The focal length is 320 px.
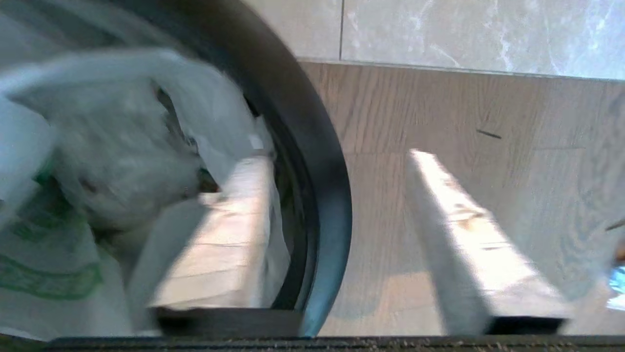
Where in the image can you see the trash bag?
(113,161)

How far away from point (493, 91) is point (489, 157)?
0.396 feet

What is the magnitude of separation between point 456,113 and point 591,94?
1.037ft

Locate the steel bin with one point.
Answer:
(313, 161)

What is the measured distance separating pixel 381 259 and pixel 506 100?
0.368 meters

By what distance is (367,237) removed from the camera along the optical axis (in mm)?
555

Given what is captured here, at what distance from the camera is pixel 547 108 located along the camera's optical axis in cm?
59.6

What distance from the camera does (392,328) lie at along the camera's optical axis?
2.057 feet

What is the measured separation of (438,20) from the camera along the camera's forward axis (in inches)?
19.34

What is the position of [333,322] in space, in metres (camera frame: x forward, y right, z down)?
(0.575, 0.036, 0.267)

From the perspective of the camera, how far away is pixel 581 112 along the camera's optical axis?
62.3 centimetres

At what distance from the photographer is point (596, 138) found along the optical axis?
65.5 cm

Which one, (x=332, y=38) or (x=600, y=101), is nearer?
(x=332, y=38)

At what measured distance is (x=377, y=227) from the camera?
55.6 centimetres

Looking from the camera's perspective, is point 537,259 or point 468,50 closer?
point 468,50

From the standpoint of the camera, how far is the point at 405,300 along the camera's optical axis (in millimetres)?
617

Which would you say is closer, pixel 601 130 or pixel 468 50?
pixel 468 50

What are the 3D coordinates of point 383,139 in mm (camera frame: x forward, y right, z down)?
(519, 114, -62)

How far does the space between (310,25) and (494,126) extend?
382mm
